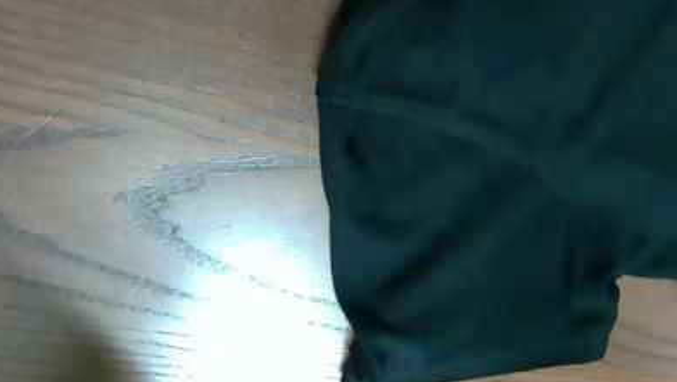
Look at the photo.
Give me the range from the camera to the spot at pixel (315, 223). Use millimeters. Leave out the unit.

279

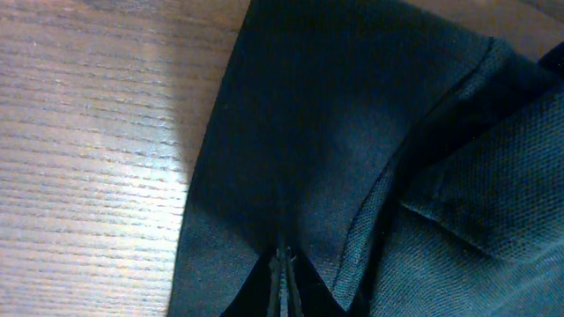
Give me the range from the camera to the spot at pixel (345, 57). Use millimeters. Leave out the unit.

86

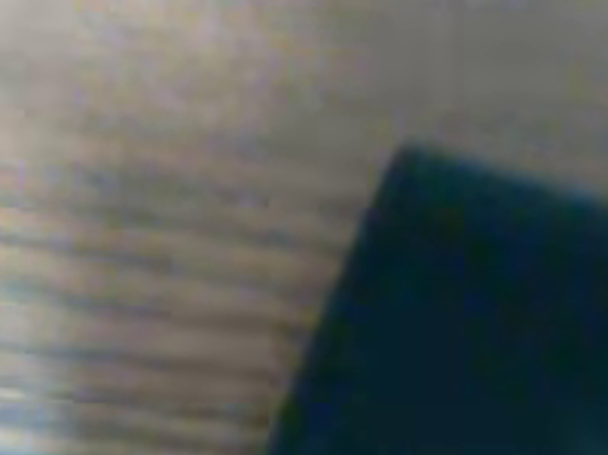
Give me the range from the camera to the spot at pixel (398, 126). Use millimeters. Leave out the unit.

149

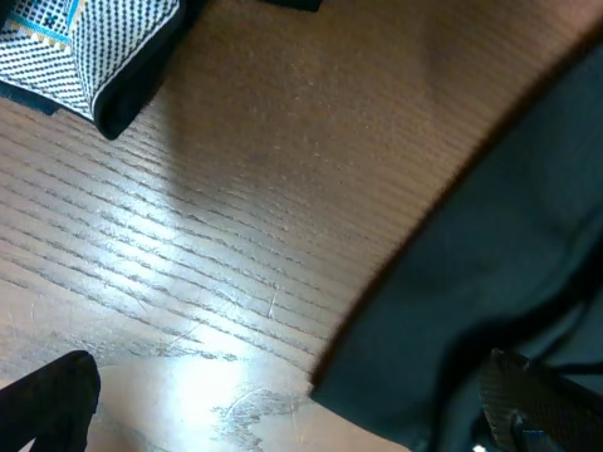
Give me the range from the camera to the spot at pixel (5, 132). Use millimeters. Leave out the unit.

141

